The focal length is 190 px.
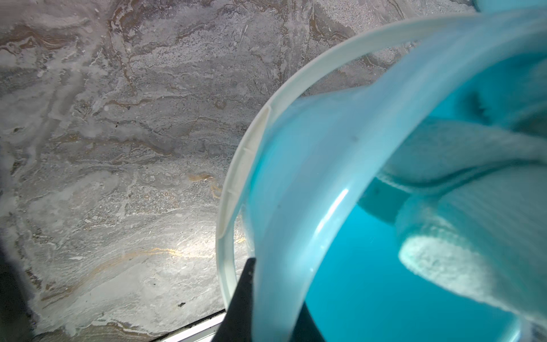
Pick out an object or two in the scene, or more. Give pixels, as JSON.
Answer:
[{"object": "pale mint cloth", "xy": [461, 148]}]

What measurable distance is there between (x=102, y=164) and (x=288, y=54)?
249 mm

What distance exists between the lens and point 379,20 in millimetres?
305

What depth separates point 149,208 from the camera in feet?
0.695

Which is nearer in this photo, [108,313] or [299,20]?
[108,313]

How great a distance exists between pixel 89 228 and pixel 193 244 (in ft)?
0.339

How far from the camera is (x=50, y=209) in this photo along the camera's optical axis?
0.187 m

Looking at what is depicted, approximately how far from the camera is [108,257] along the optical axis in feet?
0.664

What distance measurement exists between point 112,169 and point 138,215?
0.175ft

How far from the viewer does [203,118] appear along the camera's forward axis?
8.86 inches

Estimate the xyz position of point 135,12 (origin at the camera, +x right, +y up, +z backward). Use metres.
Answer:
(-0.142, 0.149, -0.200)

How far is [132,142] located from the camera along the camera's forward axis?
0.205 metres

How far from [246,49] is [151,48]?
106mm

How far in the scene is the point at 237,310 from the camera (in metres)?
0.060

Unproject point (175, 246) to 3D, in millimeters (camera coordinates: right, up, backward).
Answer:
(-110, -88, -220)

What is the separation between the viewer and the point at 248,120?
0.241m

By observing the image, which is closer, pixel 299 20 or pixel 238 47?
pixel 238 47
